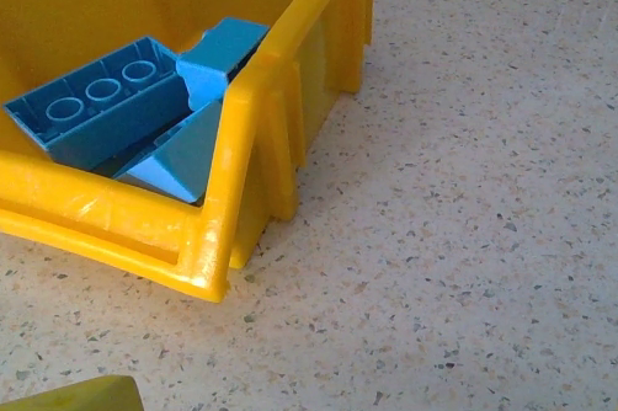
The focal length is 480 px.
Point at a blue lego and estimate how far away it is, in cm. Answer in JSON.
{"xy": [212, 63], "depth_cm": 16.4}
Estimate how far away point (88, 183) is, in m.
0.158
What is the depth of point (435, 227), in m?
0.207
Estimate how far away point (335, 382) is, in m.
0.166
